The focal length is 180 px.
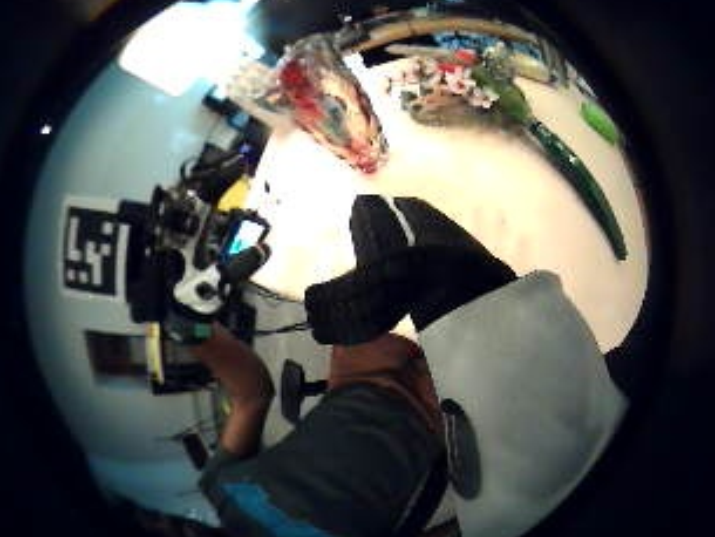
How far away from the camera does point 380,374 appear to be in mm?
380

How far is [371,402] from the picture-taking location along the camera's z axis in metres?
0.298

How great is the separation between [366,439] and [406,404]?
0.120 meters

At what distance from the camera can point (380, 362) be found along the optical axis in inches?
16.06

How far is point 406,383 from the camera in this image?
0.349m

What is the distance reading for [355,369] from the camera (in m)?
0.408

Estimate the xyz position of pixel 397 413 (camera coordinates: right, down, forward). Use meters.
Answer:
(0.080, 0.265, 0.271)

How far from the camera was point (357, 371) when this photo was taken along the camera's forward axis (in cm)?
40.1

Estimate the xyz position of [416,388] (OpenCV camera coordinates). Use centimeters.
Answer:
(13.2, 25.5, 33.7)

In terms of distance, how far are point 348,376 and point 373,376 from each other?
0.069 m

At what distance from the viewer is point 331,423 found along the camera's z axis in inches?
9.94

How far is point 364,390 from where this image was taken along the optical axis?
1.091ft

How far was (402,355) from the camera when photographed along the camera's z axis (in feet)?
1.380

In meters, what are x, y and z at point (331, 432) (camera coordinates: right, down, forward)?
(-0.037, 0.275, 0.231)
